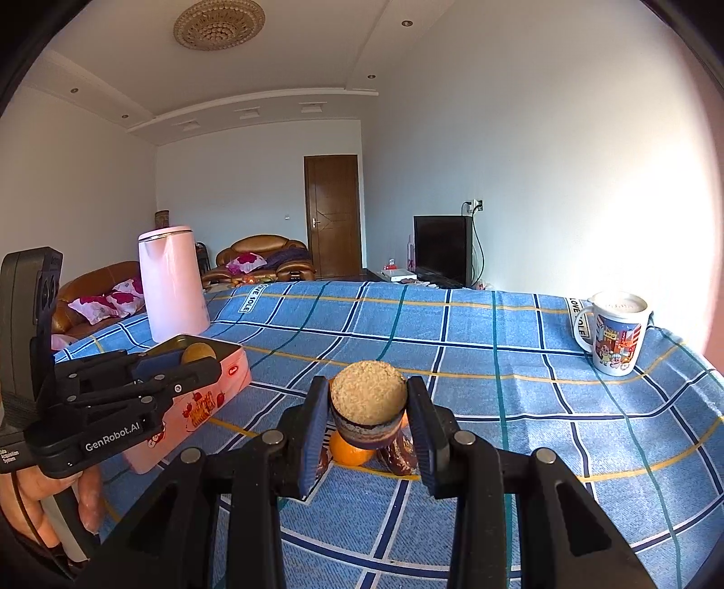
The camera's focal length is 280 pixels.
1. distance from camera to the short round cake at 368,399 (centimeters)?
The depth is 11 cm.
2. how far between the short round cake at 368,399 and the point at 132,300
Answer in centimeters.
I'd say 297 cm.
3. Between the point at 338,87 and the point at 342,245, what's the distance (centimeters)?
258 cm or so.
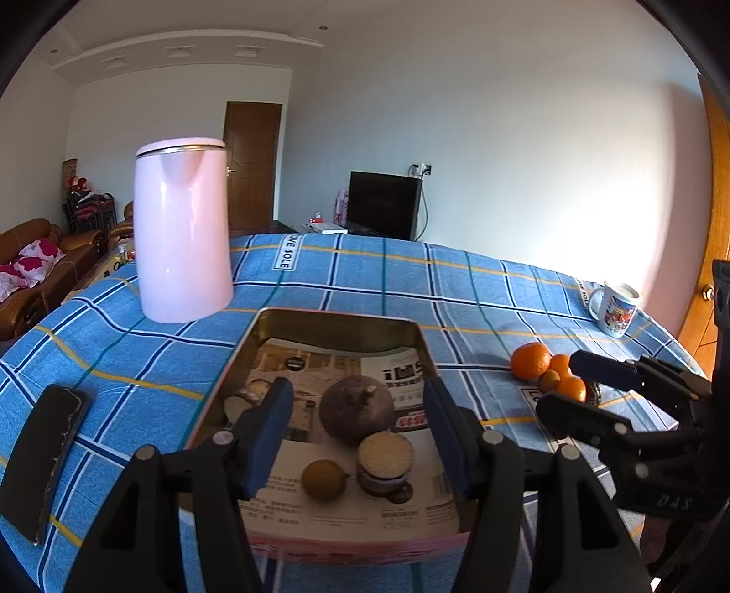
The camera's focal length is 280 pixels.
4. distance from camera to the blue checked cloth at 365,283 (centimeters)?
The depth is 42 cm.
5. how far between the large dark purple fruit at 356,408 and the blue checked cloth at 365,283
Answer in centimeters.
I'd say 28 cm.
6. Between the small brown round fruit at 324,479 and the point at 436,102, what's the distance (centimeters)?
201 cm or so.
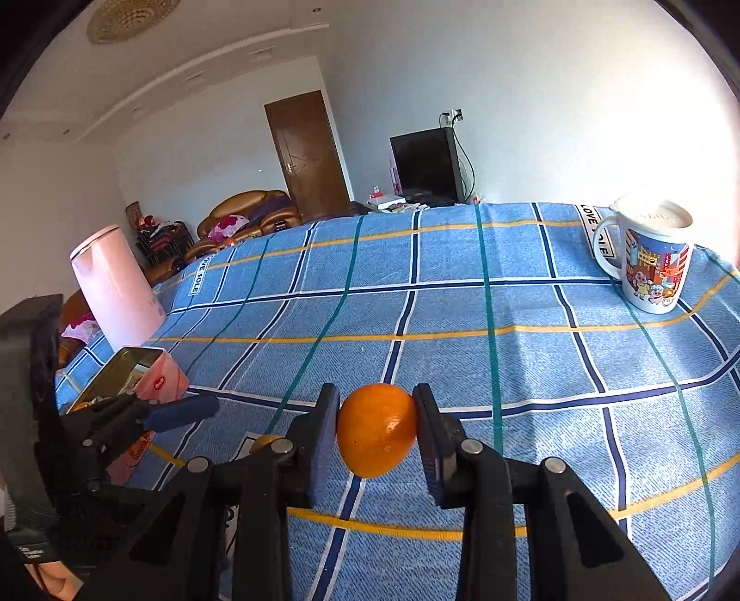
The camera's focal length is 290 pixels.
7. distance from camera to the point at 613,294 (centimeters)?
The depth is 22 cm.
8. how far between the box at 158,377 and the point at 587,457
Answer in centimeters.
I'd say 35 cm.
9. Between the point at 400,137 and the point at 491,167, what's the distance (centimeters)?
75 cm or so.
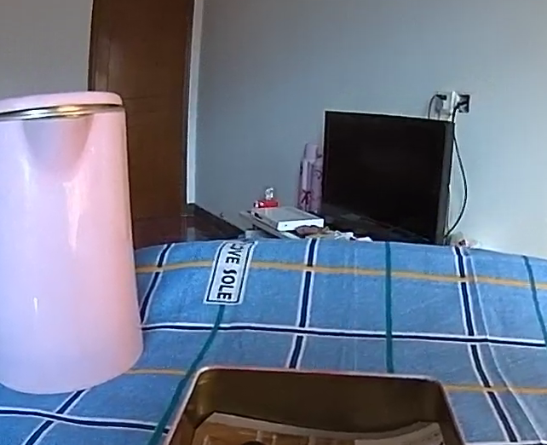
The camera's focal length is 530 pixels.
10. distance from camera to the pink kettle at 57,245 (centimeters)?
The depth is 35 cm.
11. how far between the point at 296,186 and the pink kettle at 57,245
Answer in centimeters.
I'd say 266 cm.
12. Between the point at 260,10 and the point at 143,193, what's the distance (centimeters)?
195 cm or so.
